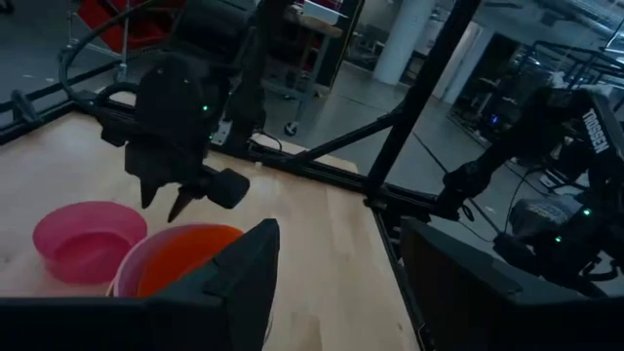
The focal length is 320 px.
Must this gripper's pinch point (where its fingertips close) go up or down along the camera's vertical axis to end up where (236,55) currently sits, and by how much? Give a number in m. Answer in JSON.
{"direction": "up", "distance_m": 0.147}

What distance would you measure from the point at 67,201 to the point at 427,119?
17.194ft

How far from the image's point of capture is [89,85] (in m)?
2.434

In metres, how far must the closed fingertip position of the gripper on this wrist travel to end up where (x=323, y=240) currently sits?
0.517

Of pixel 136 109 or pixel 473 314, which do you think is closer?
pixel 473 314

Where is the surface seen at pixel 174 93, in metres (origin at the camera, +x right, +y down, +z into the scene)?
(-0.124, -0.075, 0.277)

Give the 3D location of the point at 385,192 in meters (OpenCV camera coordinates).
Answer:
(0.198, 0.039, 0.880)

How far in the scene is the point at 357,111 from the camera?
4342 mm

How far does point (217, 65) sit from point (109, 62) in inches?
128.44

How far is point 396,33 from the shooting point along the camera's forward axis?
5.204 metres

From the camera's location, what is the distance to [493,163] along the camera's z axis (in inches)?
30.31

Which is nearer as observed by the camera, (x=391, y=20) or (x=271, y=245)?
(x=271, y=245)

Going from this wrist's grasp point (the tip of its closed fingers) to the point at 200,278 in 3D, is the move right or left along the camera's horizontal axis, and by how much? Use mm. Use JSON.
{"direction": "left", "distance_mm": 34}

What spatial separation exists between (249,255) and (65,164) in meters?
0.628

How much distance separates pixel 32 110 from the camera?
59.2 centimetres

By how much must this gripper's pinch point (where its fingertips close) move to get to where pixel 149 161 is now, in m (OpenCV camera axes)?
(-0.177, -0.037, 0.208)

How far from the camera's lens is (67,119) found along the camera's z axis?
25.87 inches

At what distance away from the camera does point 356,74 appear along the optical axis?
5567 millimetres

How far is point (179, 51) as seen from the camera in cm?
32.0

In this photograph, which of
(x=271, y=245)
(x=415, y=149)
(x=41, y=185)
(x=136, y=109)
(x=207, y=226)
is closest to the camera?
(x=271, y=245)

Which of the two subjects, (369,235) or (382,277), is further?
(369,235)

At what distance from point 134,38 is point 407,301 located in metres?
3.086

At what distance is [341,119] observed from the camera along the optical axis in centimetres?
383.0

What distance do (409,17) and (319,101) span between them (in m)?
2.412

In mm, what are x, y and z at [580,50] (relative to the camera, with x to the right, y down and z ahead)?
(3971, -1916, 4657)

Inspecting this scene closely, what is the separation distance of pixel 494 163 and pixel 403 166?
2.663 metres

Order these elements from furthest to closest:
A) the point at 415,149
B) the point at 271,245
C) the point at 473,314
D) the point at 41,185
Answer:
the point at 415,149 > the point at 41,185 > the point at 271,245 > the point at 473,314
